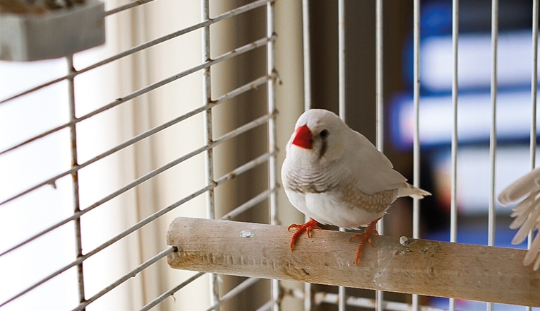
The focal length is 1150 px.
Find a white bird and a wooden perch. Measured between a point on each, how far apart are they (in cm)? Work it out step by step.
White bird: at (339, 177), depth ≈ 44.6 cm
Wooden perch: at (342, 268), depth ≈ 45.4 cm
Offset in the image plane ≈ 3.6 cm
Depth offset = 45.4 - 44.6 = 0.8 cm
Distance = sqrt(offset in the image plane^2 + depth offset^2) = sqrt(3.6^2 + 0.8^2) = 3.7 cm
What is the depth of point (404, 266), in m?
0.45
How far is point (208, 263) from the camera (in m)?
0.47
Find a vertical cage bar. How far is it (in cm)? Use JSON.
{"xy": [534, 106], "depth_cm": 51.7}
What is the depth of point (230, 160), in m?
0.63
